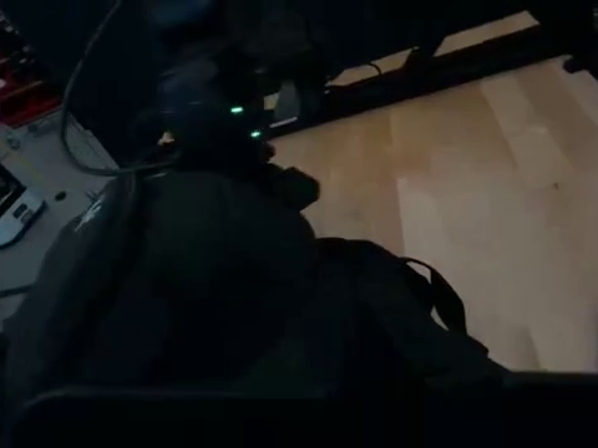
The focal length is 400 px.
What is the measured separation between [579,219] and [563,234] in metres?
0.02

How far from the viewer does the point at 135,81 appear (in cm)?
136.9

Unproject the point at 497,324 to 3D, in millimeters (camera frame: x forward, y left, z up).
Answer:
(319, -160, -81)

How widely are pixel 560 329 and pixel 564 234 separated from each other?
0.10m

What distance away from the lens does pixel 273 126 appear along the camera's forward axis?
0.69 meters

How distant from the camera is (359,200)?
49.6 cm

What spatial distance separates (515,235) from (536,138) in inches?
6.17

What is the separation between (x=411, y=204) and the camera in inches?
17.98

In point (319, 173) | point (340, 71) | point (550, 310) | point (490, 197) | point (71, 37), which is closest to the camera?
point (550, 310)

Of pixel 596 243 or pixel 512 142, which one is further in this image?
pixel 512 142

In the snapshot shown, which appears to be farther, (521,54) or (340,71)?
(340,71)

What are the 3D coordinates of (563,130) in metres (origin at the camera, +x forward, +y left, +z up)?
(0.452, -0.303, 0.108)

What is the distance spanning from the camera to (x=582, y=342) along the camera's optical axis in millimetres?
284

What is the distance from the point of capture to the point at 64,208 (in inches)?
131.12

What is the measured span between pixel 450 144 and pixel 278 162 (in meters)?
0.26

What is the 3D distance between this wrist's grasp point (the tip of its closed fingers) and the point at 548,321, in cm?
27.1

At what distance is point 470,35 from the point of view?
0.68 metres

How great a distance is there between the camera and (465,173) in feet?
1.51

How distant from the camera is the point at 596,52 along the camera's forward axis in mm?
537

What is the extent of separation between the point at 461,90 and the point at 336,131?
19.4cm

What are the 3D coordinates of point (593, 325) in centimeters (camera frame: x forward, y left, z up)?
(29.0, -21.8, -7.5)

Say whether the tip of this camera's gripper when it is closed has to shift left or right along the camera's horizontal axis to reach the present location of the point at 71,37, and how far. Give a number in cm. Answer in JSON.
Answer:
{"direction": "left", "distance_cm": 73.4}

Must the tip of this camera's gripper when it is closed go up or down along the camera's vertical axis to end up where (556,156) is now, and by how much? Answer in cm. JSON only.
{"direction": "up", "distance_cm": 9.4}

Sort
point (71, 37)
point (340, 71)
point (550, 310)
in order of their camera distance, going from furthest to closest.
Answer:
point (71, 37) > point (340, 71) > point (550, 310)

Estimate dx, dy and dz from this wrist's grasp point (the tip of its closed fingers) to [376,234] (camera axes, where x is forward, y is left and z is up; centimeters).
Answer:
(33.4, -7.3, 0.9)

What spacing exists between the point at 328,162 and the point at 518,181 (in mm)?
257
